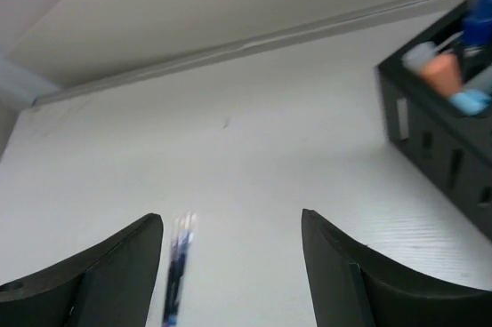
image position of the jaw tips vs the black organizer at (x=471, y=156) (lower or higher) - Lower
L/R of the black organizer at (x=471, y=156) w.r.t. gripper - Right
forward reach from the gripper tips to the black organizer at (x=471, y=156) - 8.2 cm
